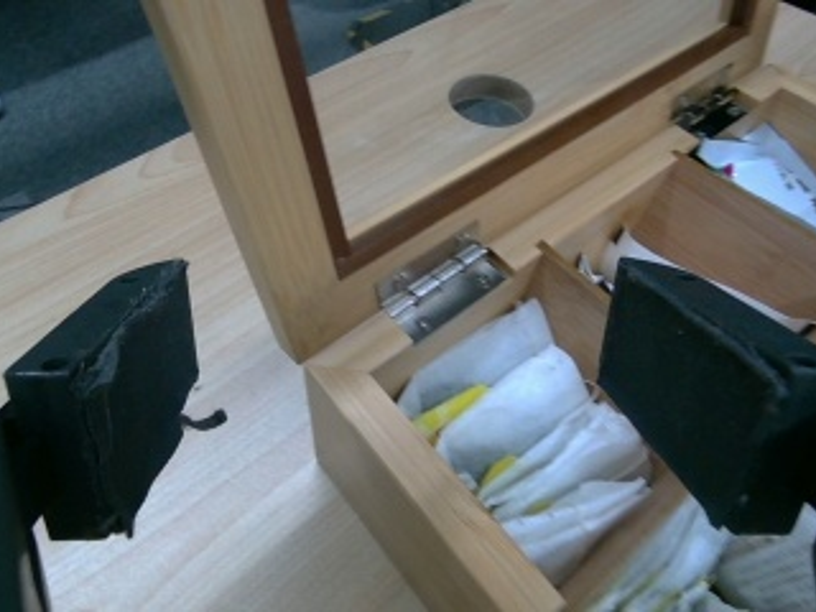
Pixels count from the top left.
- If a second camera were placed far out along the first camera's view direction, facing back at it, which object would it see as closer, the metal hinge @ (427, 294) or the lid?
= the lid
- With view-space z negative in front of the camera, would the metal hinge or the lid have a z of greater magnitude? Answer the lid or the metal hinge.
= the lid
